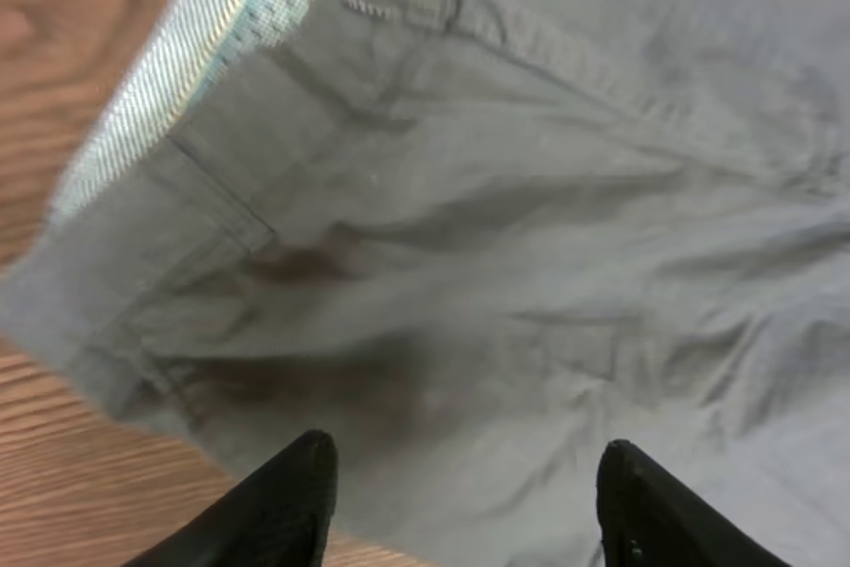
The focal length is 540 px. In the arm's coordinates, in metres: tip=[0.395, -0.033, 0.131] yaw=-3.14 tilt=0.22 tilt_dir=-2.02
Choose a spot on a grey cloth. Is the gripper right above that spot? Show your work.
Grey cloth: at (520, 230)
Going straight down, the gripper lands at: (436, 264)
Gap right in the picture ≈ 0.035 m
Gap up in the picture ≈ 0.014 m
Picture right, in the arm's axes = (cos(yaw), sin(yaw)) = (cos(-3.14), sin(-3.14)) = (-1.000, -0.002)
Picture up, in the arm's axes = (-sin(yaw), cos(yaw)) = (0.002, -1.000)
Move = gap right × picture right + gap up × picture up = 0.035 × (-1.000, -0.002) + 0.014 × (0.002, -1.000) = (-0.035, -0.014) m
Target = tip + move = (0.395, -0.033) + (-0.035, -0.014) = (0.360, -0.047) m
Length of the move = √((-0.035)² + (-0.014)²) = 0.038 m
Lined up (within 0.02 m)? 0.038 ≥ 0.02, so no
